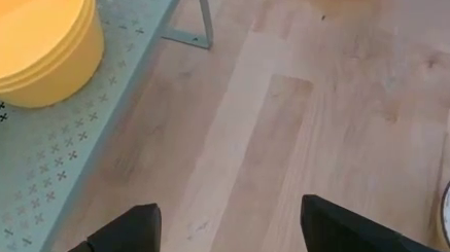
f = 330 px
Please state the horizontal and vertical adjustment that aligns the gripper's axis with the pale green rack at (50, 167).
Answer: Move the gripper 11 centimetres to the left and 4 centimetres down.
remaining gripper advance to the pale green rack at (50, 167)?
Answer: Around 12 centimetres forward.
